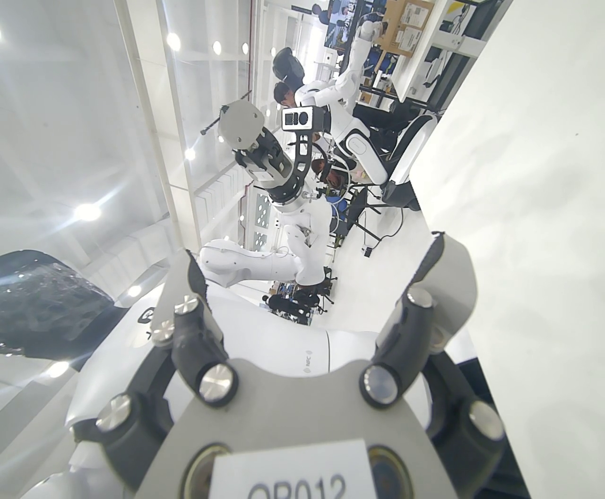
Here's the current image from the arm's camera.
Given the surface at (542, 312) and the surface at (135, 263), return the one closer to the camera.
The surface at (542, 312).
Judging from the image, how far is the surface at (125, 94) from the surface at (135, 404)?
Approx. 396 centimetres.
please estimate depth for the surface at (192, 89)
Approx. 328 centimetres.
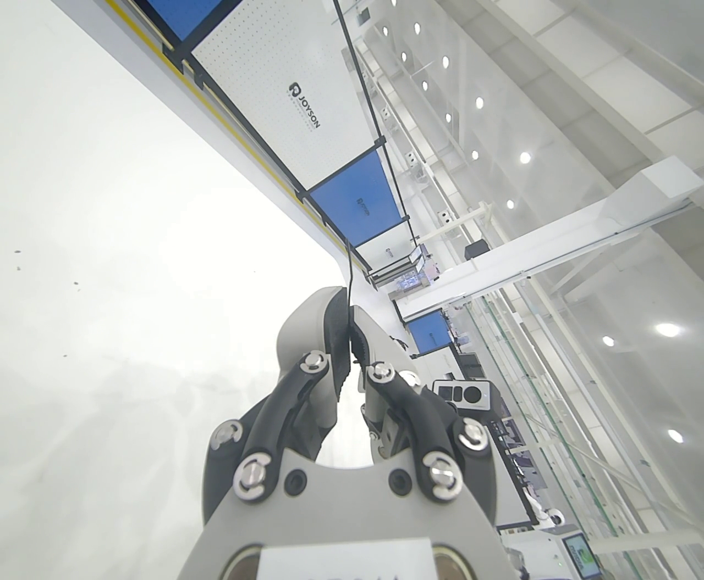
Given the surface at (614, 484) and the surface at (265, 67), return the one closer to the camera.
The surface at (265, 67).
Judging from the image, how far is the surface at (614, 484) from the surface at (265, 67)?
Approx. 660 centimetres.
please estimate depth for the surface at (462, 87)
Approx. 391 centimetres.
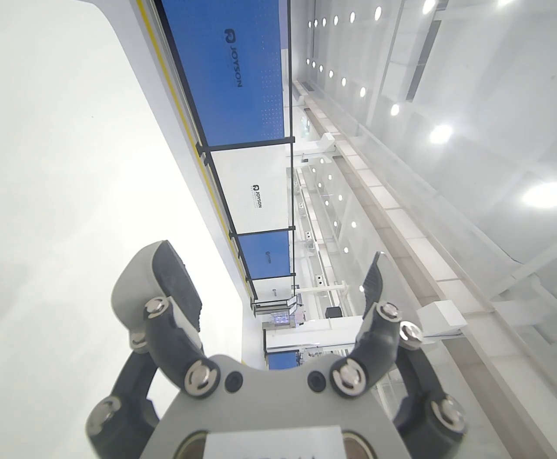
Given the surface at (478, 25) and the surface at (264, 67), return the one closer to the camera.
The surface at (264, 67).
Judging from the image, how far is the surface at (43, 11) from the surface at (478, 25)?
Approx. 443 centimetres.
please estimate depth for the surface at (66, 285)
Approx. 19 centimetres.
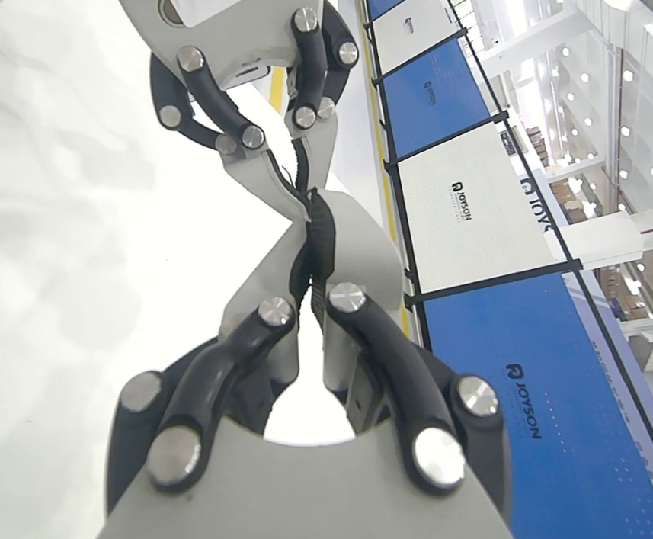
Given the surface at (152, 49) and the surface at (422, 400), return the one closer to the camera.
The surface at (422, 400).
Judging from the image, how far is the surface at (565, 340) from the surface at (422, 400)?
Approx. 193 centimetres.
please estimate depth for the surface at (565, 340)
Approx. 163 centimetres.
